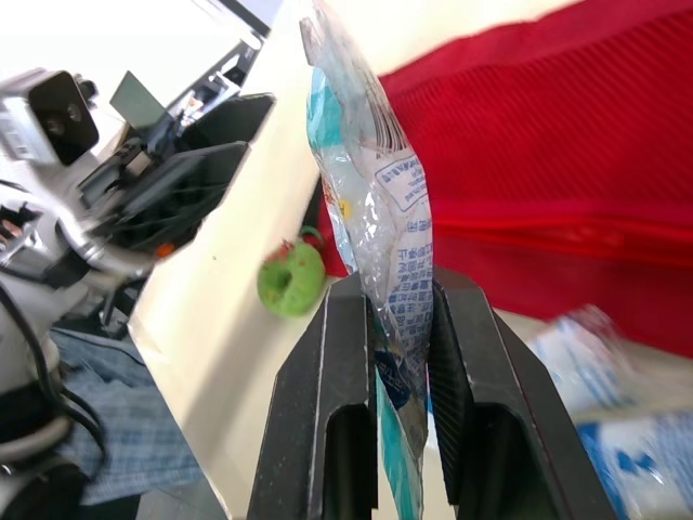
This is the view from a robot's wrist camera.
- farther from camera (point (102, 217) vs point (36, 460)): Point (36, 460)
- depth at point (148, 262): 24 cm
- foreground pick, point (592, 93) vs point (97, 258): Point (592, 93)
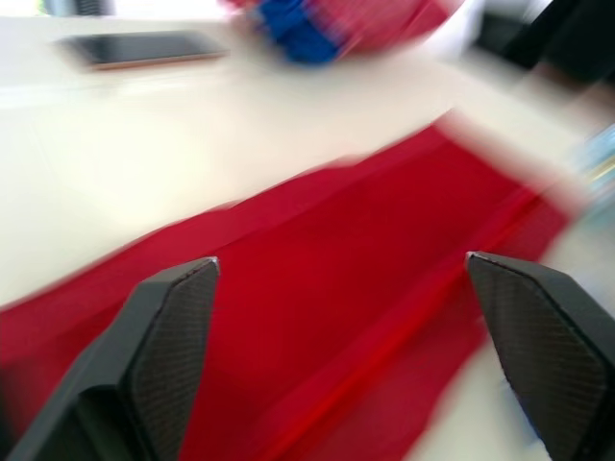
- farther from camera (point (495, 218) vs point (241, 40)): Point (241, 40)
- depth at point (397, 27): 51 cm
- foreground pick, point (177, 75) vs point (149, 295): Point (149, 295)
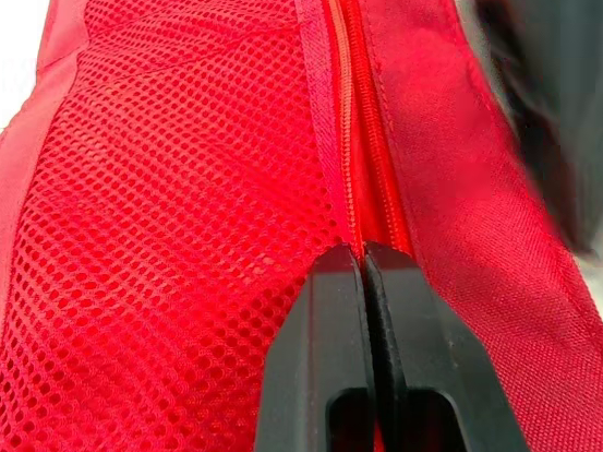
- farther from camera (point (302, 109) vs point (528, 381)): Point (302, 109)
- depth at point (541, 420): 9 cm
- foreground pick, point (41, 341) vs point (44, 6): Point (41, 341)
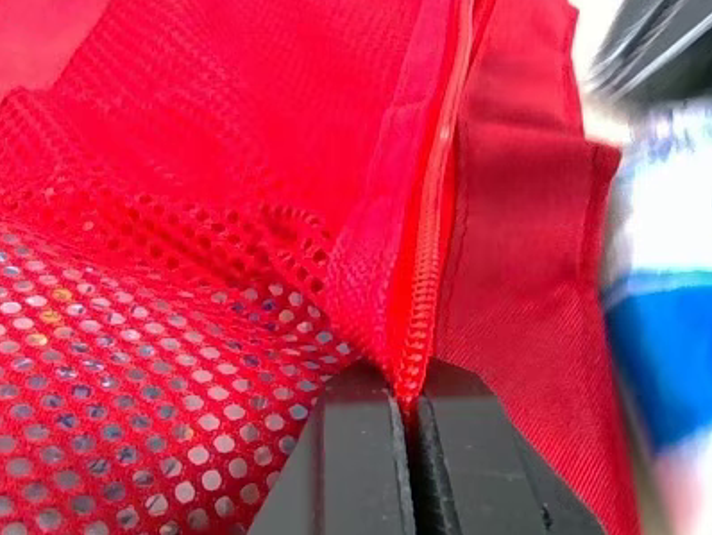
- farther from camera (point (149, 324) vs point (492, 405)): Point (149, 324)
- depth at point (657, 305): 14 cm
